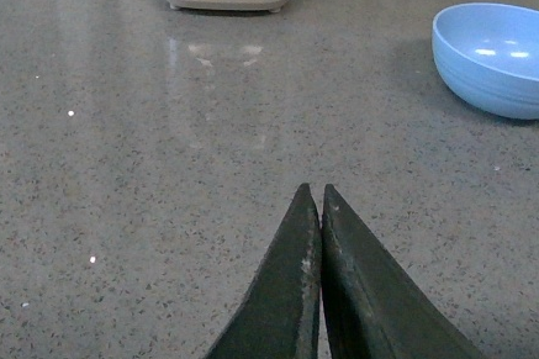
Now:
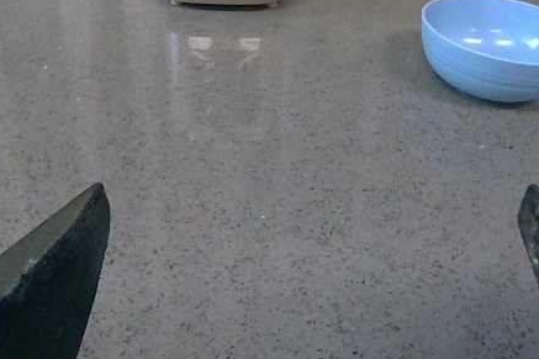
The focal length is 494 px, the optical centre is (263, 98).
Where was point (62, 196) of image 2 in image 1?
[50, 223]
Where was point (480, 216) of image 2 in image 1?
[497, 248]
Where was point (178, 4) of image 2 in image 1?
[177, 9]
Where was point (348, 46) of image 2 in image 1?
[354, 55]
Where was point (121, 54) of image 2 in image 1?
[117, 63]
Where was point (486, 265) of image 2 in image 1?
[505, 305]
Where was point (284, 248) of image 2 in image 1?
hidden
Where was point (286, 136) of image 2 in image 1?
[290, 155]
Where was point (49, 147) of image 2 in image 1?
[38, 166]
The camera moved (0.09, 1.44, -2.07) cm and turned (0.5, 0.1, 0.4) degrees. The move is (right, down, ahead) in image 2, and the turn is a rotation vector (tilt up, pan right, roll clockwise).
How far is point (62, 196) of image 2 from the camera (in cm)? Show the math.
In image 1: (50, 223)
Lens distortion: small
With the camera's turn undone = (50, 223) rotated by (-0.5, -0.1, -0.4) degrees = (49, 229)
Disparity in y = 229 - 196 = 33 px
Pixels from centre = 229 - 98 = 131 px
Depth = (focal length × move down - pixels from centre × move ahead) / disparity = (494 × 1.44 - 131 × (-2.07)) / 33 = (711.36 - (-271.17)) / 33 = 982.53 / 33 = 29.8 cm
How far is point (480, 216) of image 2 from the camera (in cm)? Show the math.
In image 1: (497, 248)
Lens distortion: small
With the camera's turn undone = (497, 248) rotated by (-0.5, -0.1, -0.4) degrees = (498, 251)
Disparity in y = 251 - 216 = 35 px
Pixels from centre = 251 - 98 = 153 px
Depth = (focal length × move down - pixels from centre × move ahead) / disparity = (494 × 1.44 - 153 × (-2.07)) / 35 = (711.36 - (-316.71)) / 35 = 1028.07 / 35 = 29.4 cm
